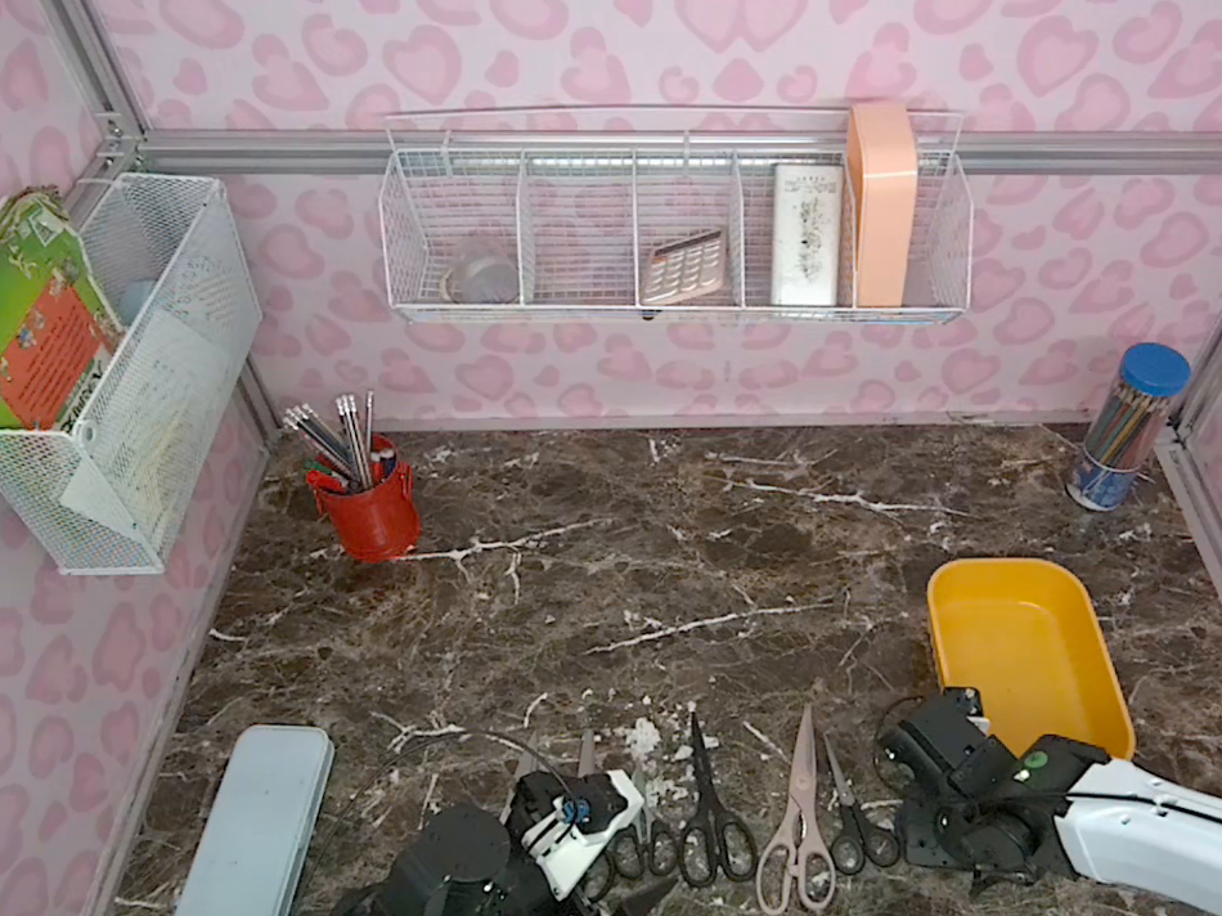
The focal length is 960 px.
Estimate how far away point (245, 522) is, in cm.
118.1
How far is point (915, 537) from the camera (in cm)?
111.5
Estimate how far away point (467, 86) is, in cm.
94.5
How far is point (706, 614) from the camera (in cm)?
104.8
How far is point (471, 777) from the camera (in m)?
0.938
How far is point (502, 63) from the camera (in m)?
0.925
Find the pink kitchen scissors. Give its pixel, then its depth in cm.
(798, 856), 87.4 cm
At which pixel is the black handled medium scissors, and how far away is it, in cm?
(858, 840), 89.2 cm
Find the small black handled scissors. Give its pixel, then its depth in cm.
(641, 849), 89.0 cm
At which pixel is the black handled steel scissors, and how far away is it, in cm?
(591, 784), 65.5 cm
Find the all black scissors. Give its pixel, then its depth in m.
(717, 840), 0.892 m
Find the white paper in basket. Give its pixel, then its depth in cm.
(155, 387), 86.6 cm
